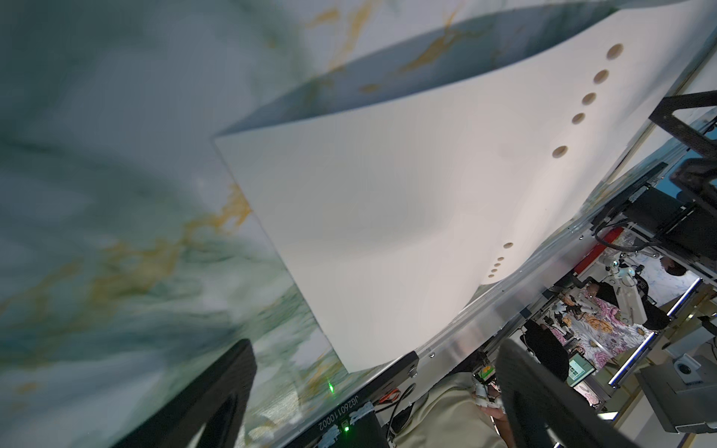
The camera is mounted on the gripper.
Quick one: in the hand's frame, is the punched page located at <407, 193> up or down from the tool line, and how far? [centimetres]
5.1 up
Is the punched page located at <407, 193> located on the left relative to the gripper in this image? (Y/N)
N
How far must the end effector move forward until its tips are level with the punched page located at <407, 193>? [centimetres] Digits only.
2.5
